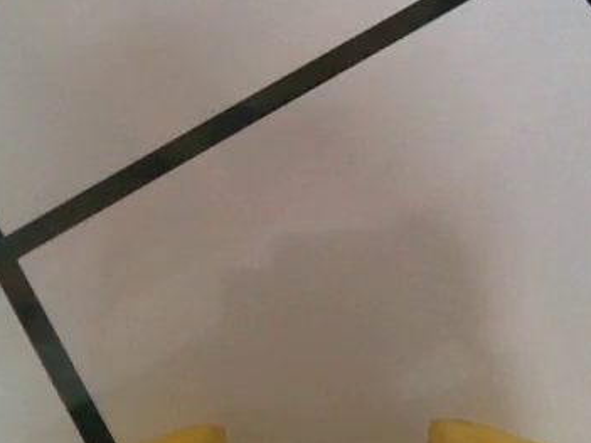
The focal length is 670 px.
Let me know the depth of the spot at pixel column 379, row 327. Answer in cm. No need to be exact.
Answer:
approx. 10 centimeters
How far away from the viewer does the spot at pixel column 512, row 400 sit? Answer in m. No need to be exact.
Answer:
approx. 0.10 meters
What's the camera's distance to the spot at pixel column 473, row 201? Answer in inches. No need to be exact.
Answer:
approx. 4 inches
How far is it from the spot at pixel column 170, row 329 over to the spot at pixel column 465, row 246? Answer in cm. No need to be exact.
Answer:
approx. 5 centimeters
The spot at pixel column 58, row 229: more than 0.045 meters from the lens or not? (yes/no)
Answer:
yes
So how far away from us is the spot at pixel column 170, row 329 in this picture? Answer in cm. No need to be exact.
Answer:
approx. 10 centimeters
